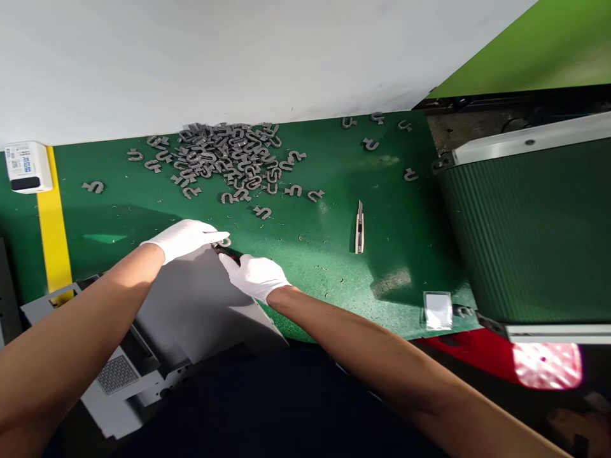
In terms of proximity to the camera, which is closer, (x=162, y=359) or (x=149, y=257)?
(x=149, y=257)

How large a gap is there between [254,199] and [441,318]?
1.888ft

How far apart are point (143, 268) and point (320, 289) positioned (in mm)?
352

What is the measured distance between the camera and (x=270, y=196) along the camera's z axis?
18.73 inches

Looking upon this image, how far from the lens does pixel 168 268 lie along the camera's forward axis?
0.367 metres

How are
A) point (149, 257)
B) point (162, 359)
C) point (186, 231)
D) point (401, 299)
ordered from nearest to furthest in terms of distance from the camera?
point (149, 257) < point (186, 231) < point (162, 359) < point (401, 299)

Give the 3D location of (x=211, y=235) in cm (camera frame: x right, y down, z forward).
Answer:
(-18.1, 1.8, 36.4)

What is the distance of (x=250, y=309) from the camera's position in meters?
0.383

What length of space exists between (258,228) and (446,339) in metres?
1.686

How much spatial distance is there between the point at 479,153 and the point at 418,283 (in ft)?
1.243

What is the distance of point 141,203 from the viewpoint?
0.403 meters

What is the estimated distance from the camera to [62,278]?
0.356m

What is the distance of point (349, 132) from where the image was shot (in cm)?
54.2

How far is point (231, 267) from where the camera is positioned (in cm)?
36.2

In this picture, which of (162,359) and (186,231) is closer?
(186,231)

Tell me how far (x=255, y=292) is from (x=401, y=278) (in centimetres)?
37.0

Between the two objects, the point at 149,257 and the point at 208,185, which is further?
the point at 208,185

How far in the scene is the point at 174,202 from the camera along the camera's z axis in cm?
42.0

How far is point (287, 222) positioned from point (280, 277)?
0.175 m

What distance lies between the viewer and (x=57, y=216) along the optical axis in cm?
36.1

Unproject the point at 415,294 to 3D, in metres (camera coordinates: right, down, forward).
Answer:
(0.257, 0.209, 0.545)

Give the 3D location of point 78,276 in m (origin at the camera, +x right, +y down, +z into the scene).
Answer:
(-0.505, 0.143, 0.365)

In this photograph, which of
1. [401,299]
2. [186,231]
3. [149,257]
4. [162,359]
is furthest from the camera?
[401,299]
